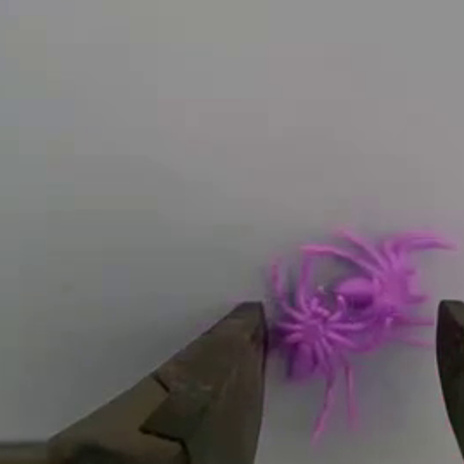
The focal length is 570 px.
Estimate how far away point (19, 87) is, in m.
0.100
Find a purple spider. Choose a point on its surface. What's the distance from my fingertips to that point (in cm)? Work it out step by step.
Where the fingertips would meet: pixel (352, 340), depth ≈ 10.9 cm
Purple spider: pixel (321, 331), depth ≈ 11.5 cm
Forward = object depth - fingertip depth = 11.5 - 10.9 = 0.6 cm
Right of the fingertips ≈ -0.6 cm
Down from the fingertips ≈ -0.1 cm
Straight-line distance = √(forward² + right² + down²) = √(0.6² + (-0.6)² + (-0.1)²) = 0.9 cm
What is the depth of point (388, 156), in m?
0.119
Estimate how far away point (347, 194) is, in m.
0.117
